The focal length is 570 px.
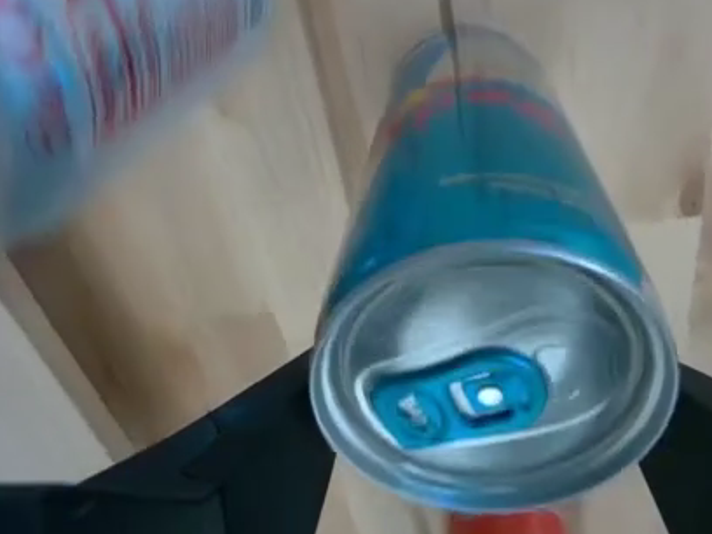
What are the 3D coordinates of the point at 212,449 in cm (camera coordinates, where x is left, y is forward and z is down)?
(1.6, 6.7, 2.1)

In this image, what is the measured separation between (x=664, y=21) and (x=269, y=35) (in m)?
0.125

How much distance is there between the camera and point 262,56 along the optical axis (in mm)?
191

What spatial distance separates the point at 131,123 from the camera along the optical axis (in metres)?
0.112

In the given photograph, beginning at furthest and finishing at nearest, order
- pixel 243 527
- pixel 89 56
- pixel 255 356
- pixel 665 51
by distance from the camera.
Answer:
pixel 255 356
pixel 665 51
pixel 89 56
pixel 243 527

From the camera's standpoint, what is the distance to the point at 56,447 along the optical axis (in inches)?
9.73

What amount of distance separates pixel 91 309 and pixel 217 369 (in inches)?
2.35

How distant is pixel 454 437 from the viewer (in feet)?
0.261

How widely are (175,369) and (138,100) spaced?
0.191 m

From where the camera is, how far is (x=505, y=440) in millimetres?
79

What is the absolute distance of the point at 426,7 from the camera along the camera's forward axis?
0.175 m

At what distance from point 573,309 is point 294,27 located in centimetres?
14.8

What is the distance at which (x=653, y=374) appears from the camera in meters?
0.072

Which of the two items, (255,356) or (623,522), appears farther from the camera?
(623,522)

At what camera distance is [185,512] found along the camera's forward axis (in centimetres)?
5.2

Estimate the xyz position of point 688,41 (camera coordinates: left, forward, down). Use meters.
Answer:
(-0.106, 0.167, -0.072)

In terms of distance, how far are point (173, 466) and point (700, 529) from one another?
0.071 meters

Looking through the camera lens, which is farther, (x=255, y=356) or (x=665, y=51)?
(x=255, y=356)

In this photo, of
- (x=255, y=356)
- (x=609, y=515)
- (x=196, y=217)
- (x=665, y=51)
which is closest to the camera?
(x=665, y=51)

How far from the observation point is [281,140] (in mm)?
207

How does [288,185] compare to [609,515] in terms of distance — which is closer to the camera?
[288,185]

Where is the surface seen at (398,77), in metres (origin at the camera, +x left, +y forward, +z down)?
(-0.014, 0.180, -0.060)
